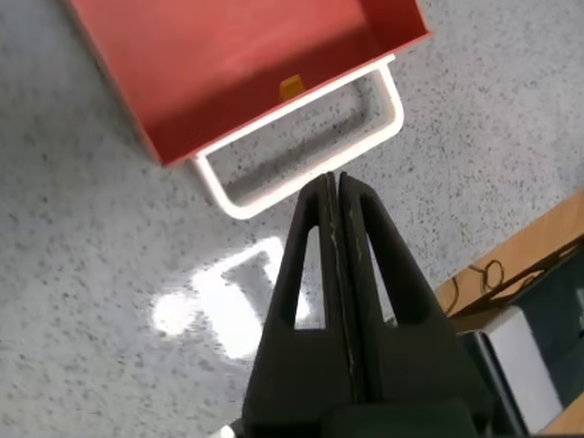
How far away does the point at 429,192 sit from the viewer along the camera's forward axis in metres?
0.367

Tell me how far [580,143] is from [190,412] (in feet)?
1.456

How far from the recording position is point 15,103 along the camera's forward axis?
0.832ft

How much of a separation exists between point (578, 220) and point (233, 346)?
5.432 feet

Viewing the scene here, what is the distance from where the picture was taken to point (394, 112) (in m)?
0.305

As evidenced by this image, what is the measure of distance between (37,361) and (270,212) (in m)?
0.177

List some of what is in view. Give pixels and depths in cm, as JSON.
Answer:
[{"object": "open tray", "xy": [229, 51], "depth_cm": 29.4}]

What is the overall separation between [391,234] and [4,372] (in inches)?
10.84

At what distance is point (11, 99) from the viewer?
253 millimetres

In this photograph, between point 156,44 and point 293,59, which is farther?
point 293,59

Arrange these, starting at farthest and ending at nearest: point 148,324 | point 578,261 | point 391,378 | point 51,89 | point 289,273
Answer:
point 578,261 > point 148,324 > point 51,89 > point 289,273 > point 391,378

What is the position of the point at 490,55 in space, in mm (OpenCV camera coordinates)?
(178, -147, 377)

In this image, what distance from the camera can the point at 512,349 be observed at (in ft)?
1.470

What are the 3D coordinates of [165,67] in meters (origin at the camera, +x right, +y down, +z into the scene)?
(-0.083, -0.100, 0.281)

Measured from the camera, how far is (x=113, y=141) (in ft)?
0.902

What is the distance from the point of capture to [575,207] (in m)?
1.539

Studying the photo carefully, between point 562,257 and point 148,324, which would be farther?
point 562,257

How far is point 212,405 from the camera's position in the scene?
31.6 cm
